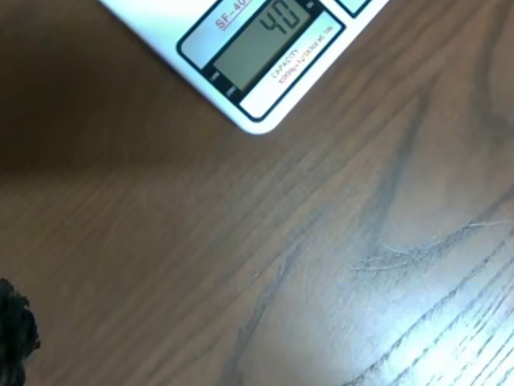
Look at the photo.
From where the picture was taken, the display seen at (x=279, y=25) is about 26.2 centimetres away.
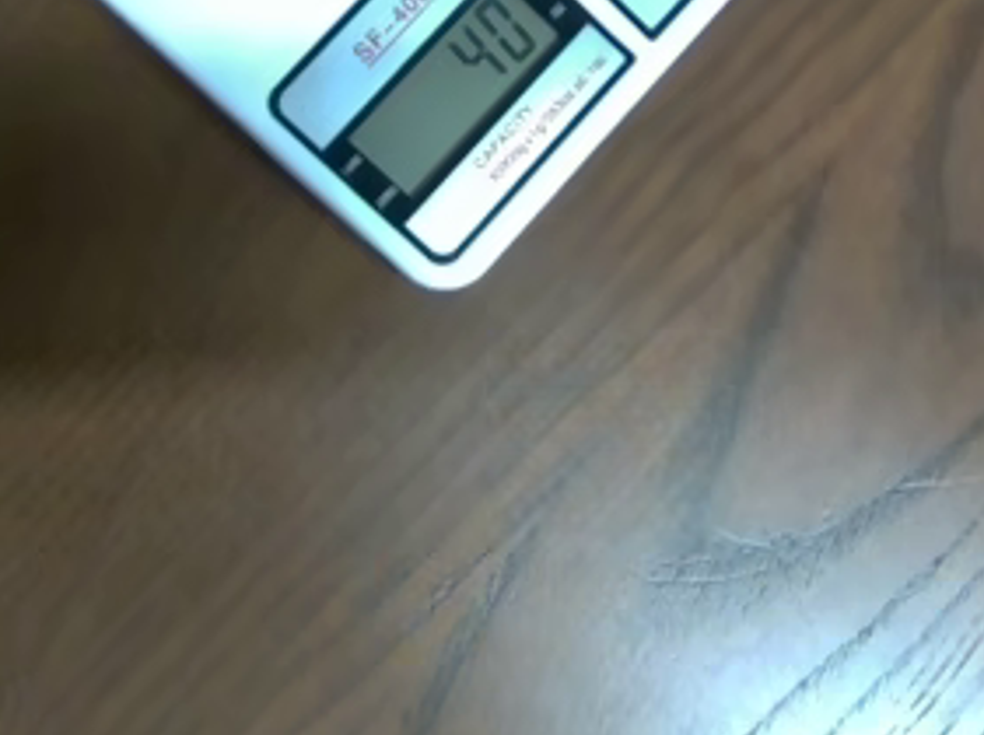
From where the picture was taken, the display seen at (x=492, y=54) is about 26.2 centimetres away.
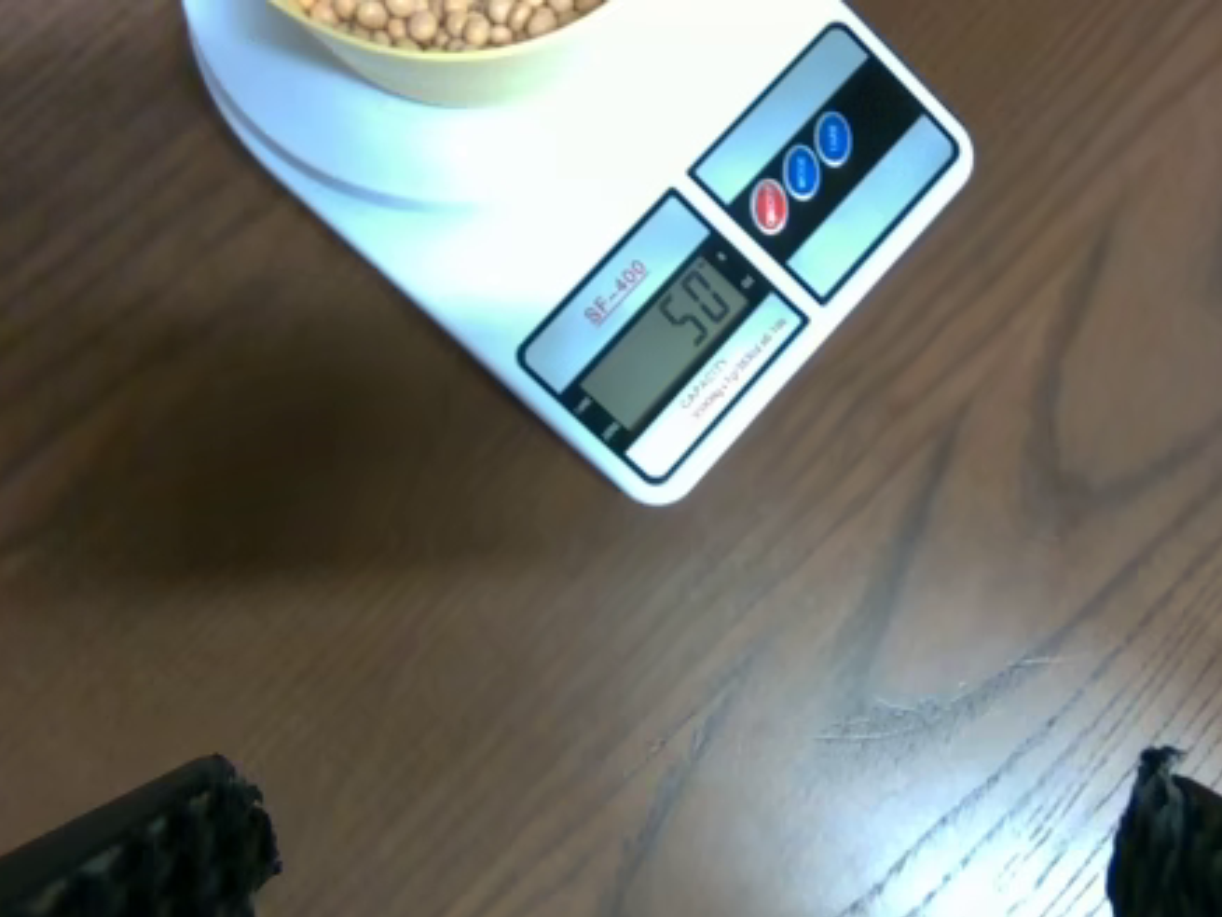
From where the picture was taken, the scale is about 26.0 centimetres away.
